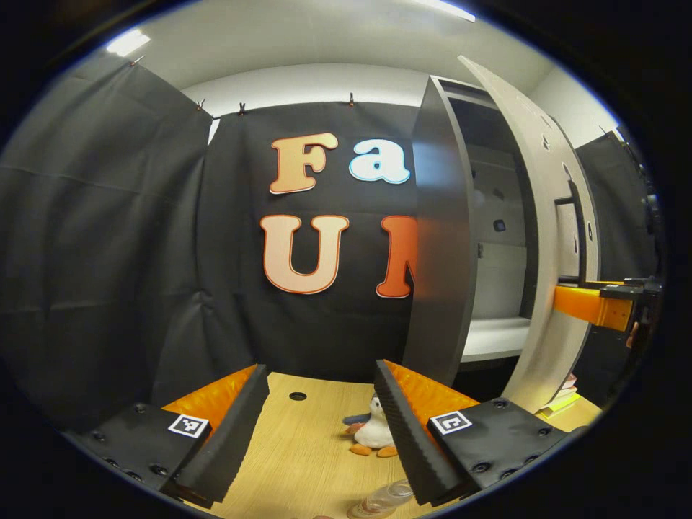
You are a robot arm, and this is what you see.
The estimated depth of the surface at <157, 161> from the camera is 53.0 cm.
In the comparison between the surface at <352, 328> and the surface at <495, 268>, the closer to the camera is the surface at <495, 268>.
The image puts the surface at <168, 203> at a depth of 61.3 cm.
From where the picture was taken, the surface at <251, 210> is about 81.1 cm away.
In camera coordinates, the surface at <254, 331> has a depth of 79.5 cm.
From the look of it, the surface at <173, 151> is 59.9 cm from the camera.
The distance from the surface at <157, 161> to the surface at <173, 151> is 10.2 cm.
